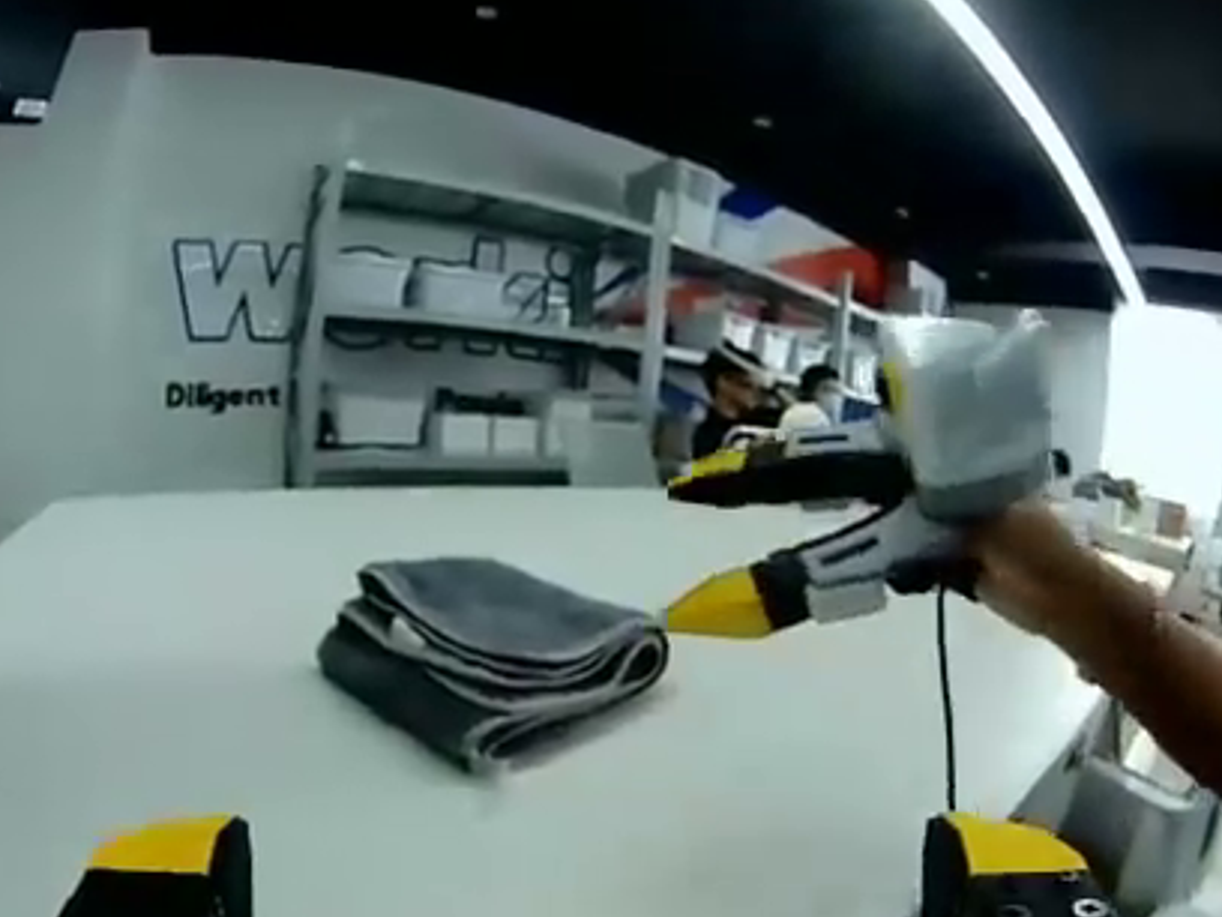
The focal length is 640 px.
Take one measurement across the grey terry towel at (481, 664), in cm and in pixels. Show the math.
Physical span: about 18.5 cm
Edge pixels: (339, 615), (608, 709)
Apparent span = sqrt((608 - 339)^2 + (709 - 615)^2) = 285 px
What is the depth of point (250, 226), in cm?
226.0
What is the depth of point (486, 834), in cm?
27.0
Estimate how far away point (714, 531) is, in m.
1.091
